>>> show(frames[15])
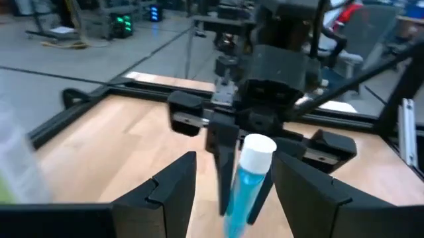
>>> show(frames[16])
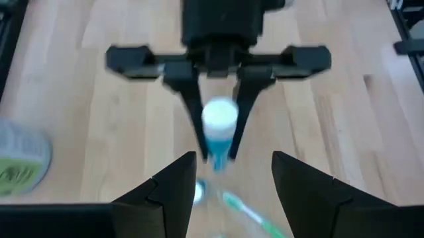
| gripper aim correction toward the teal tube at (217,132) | Left: 0.8 centimeters, then up: 0.3 centimeters. |
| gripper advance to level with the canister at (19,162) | 14.0 centimeters. |
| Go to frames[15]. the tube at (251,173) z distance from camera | 14.8 centimeters. |
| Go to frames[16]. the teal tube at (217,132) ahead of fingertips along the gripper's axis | 2.7 centimeters. |
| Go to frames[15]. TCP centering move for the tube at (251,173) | Right: 1.6 centimeters, then down: 2.9 centimeters. |
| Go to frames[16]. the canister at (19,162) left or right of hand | Left. |
